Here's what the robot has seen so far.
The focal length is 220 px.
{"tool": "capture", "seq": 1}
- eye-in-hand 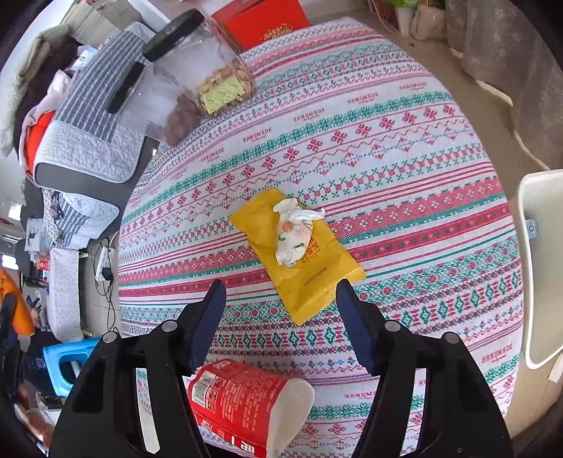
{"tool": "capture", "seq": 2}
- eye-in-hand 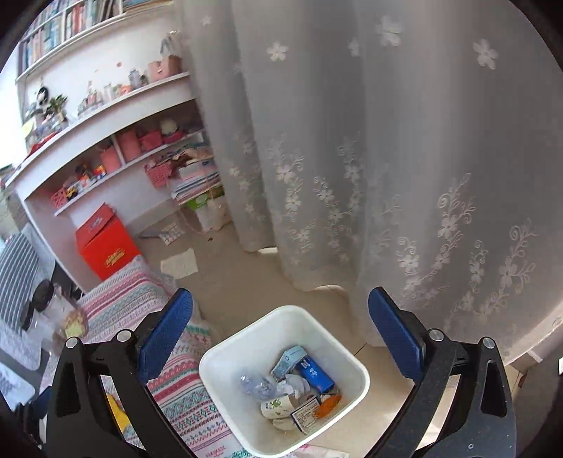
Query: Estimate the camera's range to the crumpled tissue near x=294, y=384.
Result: 423 mm.
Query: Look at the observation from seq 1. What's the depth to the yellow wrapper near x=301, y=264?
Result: 195 mm.
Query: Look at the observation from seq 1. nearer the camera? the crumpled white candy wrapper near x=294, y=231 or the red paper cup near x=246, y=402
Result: The red paper cup.
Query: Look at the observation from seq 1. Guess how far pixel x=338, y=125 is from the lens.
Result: 215 mm.
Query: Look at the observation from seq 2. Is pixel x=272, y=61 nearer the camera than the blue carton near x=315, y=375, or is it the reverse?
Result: Pixel x=272, y=61.
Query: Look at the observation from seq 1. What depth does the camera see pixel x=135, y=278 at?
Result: 308 mm.
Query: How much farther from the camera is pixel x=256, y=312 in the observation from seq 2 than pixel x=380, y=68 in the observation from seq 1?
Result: 462 mm.
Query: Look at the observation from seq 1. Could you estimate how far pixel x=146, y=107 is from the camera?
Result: 236 mm.
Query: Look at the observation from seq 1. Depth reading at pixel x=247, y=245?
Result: 231 mm.
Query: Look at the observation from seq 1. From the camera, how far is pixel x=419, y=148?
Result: 174 mm.
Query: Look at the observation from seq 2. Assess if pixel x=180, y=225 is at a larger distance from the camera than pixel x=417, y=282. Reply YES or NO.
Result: YES.
